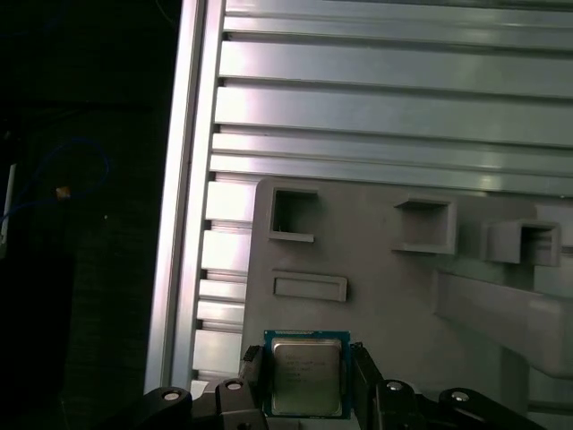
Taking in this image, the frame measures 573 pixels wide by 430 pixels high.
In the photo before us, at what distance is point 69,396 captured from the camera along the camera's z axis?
44.67 inches

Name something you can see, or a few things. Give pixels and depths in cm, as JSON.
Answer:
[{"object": "cpu", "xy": [306, 384], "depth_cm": 14.4}, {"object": "slatted table", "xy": [376, 107], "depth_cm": 28.8}, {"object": "grey moulded plate", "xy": [394, 270], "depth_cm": 27.2}]

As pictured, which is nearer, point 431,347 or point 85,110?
point 431,347

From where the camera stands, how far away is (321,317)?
0.27 meters

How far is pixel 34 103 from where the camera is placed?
1157mm

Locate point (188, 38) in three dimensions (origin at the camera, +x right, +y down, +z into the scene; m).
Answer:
(-0.083, -0.152, 0.297)

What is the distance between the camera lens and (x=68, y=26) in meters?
1.23

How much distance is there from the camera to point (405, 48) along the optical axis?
0.951ft

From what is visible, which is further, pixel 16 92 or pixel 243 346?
pixel 16 92

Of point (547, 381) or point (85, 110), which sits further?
point (85, 110)

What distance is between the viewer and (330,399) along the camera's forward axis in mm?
143

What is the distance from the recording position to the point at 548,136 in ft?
0.92

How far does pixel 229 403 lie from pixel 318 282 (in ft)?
0.57

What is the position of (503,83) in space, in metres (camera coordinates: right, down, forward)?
(0.176, -0.110, 0.284)

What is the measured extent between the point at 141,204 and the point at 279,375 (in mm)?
1138

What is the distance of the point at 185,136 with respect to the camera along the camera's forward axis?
11.57 inches

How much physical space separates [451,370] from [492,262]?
88mm

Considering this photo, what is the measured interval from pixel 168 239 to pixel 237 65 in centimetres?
15.5
